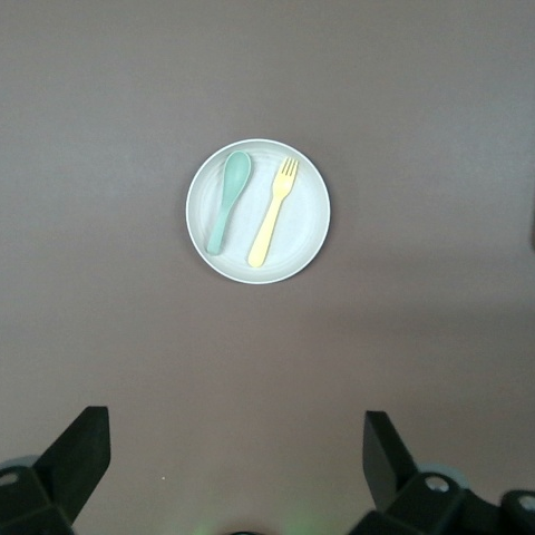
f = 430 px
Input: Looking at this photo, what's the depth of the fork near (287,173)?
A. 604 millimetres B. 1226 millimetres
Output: A. 604 millimetres
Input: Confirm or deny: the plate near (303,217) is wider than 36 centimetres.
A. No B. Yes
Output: A. No
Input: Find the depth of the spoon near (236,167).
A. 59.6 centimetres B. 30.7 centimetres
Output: A. 59.6 centimetres
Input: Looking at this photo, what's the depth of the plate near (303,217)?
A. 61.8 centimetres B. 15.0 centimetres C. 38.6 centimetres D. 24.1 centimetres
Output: A. 61.8 centimetres
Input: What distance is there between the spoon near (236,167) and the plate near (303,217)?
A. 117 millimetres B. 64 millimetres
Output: A. 117 millimetres
